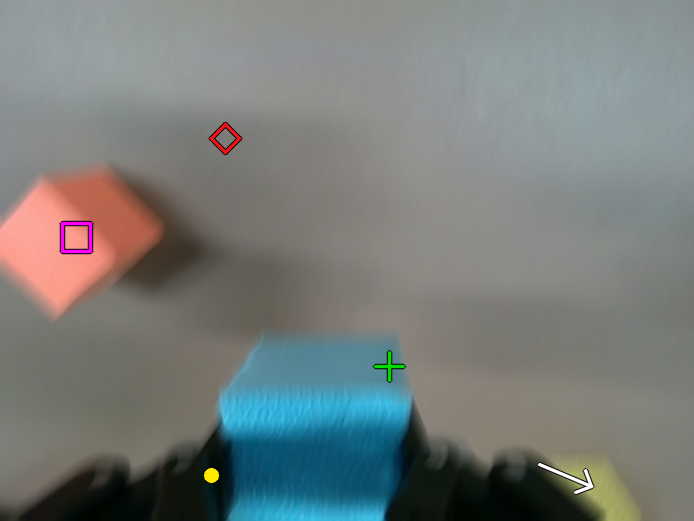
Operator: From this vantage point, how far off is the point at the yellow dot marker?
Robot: About 4.7 inches.
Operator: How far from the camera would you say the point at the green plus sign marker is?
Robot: The depth is 6.0 inches.
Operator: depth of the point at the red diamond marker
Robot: It's roughly 10.8 inches from the lens.
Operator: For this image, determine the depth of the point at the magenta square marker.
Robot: Roughly 9.5 inches from the viewpoint.
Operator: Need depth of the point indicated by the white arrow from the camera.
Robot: About 12.4 inches.
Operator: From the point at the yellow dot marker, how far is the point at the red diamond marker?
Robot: About 8.5 inches.
